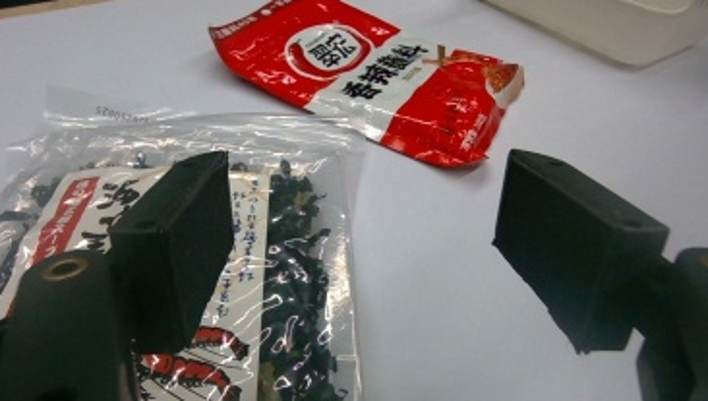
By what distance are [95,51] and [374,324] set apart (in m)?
0.305

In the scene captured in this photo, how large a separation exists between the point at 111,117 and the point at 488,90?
0.249 meters

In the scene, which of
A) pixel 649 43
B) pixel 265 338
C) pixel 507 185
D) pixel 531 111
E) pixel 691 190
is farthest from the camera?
pixel 649 43

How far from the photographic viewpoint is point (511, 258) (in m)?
0.107

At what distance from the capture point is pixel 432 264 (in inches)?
8.19

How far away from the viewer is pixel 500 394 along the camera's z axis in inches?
6.61

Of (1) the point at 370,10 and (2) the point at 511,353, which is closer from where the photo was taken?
(2) the point at 511,353

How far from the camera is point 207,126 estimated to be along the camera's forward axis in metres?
0.254

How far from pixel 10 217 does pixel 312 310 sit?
5.51 inches

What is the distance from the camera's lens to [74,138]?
0.218 m

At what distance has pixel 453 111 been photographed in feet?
0.903

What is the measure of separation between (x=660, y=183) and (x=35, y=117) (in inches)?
15.64

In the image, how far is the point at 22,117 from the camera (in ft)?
0.835

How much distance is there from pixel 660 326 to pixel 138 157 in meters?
0.226

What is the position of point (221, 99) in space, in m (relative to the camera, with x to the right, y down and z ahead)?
(-0.092, -0.070, 0.288)

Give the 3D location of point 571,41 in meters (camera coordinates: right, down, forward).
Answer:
(0.208, -0.152, 0.405)

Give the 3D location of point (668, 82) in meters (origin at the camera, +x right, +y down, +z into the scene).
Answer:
(0.269, -0.101, 0.366)

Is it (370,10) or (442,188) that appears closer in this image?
(442,188)

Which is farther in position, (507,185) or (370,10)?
(370,10)

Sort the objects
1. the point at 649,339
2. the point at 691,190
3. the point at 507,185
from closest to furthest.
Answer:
the point at 649,339
the point at 507,185
the point at 691,190

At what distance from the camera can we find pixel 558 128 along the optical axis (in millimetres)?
302

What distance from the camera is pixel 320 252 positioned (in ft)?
0.621

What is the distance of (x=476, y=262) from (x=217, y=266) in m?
0.150
